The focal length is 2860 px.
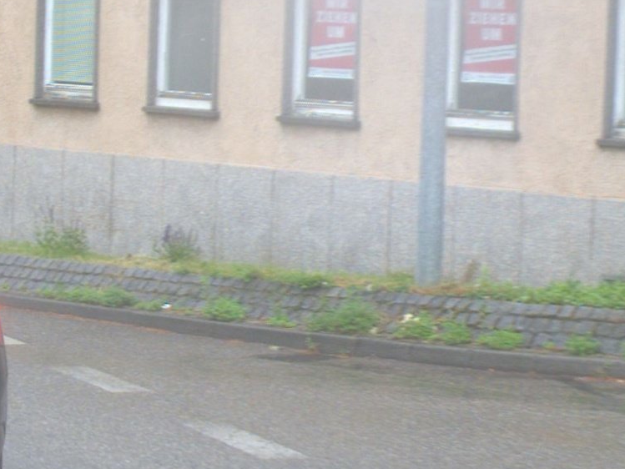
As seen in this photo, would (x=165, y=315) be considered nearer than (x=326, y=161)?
Yes

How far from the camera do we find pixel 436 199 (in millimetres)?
23686

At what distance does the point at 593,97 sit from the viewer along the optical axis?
22328 mm

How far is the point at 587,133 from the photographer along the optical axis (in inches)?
882

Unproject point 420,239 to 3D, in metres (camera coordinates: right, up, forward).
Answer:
(0.90, -0.04, 23.80)

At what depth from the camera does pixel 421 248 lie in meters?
23.8

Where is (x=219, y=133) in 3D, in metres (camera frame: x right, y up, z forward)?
(-0.84, 0.90, 25.62)

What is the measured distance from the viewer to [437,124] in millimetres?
23587

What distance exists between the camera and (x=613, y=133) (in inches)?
875

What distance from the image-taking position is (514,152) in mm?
22968

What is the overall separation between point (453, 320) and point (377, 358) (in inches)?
21.6

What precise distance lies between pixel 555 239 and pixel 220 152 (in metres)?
4.10

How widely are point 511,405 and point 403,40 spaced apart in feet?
27.4

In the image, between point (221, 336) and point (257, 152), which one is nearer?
point (221, 336)

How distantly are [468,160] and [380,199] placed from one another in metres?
4.45

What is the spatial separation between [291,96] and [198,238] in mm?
2470

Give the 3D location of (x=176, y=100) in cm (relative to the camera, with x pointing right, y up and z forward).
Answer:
(-124, 121, 2605)

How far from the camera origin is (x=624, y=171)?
870 inches

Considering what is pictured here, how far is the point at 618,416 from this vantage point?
1548 cm

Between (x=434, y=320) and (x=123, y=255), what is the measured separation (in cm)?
498
